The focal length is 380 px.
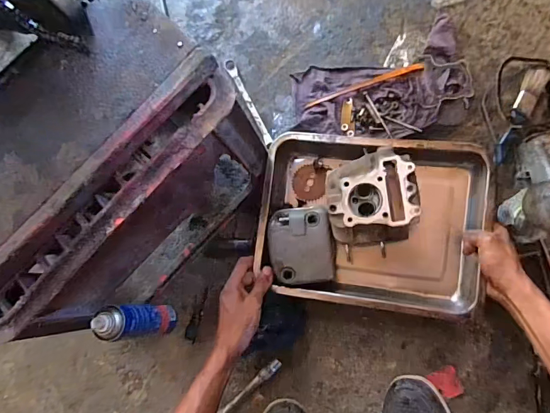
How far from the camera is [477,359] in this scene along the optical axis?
1.911 ft

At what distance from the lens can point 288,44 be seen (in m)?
0.771

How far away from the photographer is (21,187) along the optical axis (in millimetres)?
449

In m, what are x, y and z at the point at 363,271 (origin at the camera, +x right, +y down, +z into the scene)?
(0.152, 0.111, 0.628)

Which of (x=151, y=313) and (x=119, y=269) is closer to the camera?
(x=119, y=269)

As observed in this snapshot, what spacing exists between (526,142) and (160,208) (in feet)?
1.918

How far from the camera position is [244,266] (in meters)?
0.607

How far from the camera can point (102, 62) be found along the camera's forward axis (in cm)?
46.8

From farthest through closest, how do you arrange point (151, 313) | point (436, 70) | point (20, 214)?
point (436, 70)
point (151, 313)
point (20, 214)

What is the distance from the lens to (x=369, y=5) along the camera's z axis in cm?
74.5

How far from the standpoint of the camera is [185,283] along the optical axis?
2.266 feet

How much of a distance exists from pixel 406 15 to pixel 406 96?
171 mm

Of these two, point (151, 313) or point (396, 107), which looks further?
point (396, 107)

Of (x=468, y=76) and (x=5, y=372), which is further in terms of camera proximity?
(x=5, y=372)

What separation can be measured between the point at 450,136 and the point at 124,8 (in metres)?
0.536

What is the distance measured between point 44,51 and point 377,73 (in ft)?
1.691

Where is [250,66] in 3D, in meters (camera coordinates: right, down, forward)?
(-0.045, -0.276, 0.770)

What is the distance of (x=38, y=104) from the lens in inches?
18.28

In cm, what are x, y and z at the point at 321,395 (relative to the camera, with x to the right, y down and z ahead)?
(8.0, 31.9, 61.8)

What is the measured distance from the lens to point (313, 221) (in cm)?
57.8

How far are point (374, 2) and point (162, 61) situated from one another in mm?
494

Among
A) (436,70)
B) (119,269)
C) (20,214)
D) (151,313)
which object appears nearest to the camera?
(20,214)

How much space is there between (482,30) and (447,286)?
0.473 m
